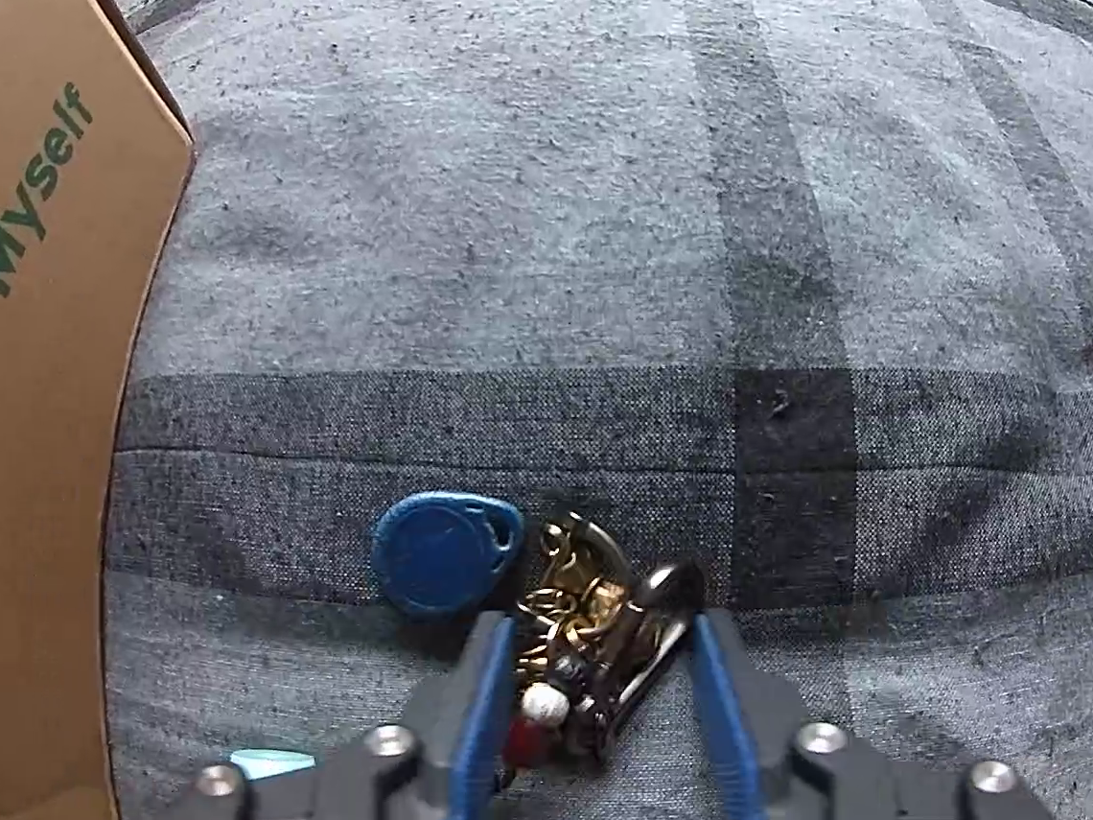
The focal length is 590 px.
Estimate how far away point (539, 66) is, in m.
0.156
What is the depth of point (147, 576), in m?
0.114
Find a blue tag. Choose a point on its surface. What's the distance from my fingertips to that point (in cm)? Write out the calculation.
Where the fingertips would meet: pixel (611, 638), depth ≈ 12.9 cm
Blue tag: pixel (443, 548), depth ≈ 11.6 cm
Forward = object depth − fingertip depth = 11.6 − 12.9 = -1.3 cm
Right of the fingertips ≈ -3.4 cm
Down from the fingertips ≈ -2.2 cm
Total distance = √(forward² + right² + down²) = √((-1.3)² + (-3.4)² + (-2.2)²) = 4.3 cm
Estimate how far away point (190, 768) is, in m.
0.103
